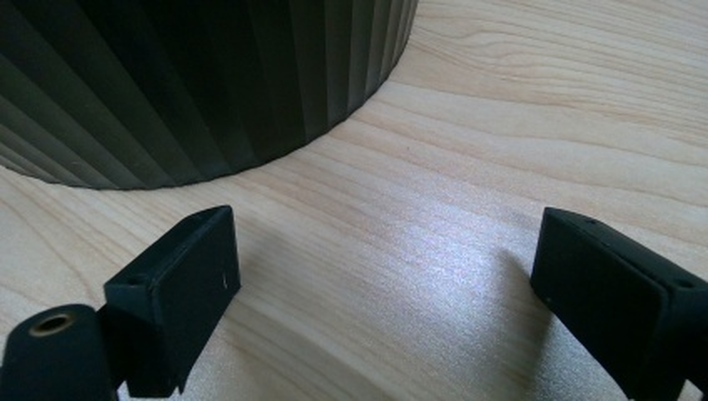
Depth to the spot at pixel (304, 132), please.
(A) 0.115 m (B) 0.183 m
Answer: A
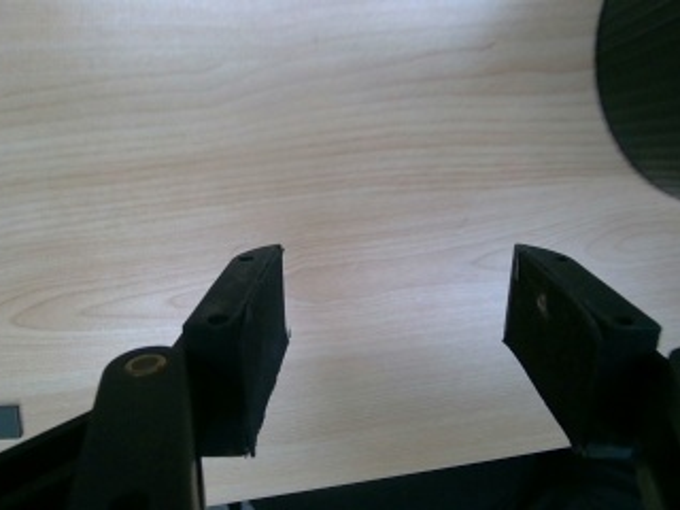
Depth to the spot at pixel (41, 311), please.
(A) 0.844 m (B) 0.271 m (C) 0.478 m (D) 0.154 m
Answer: B
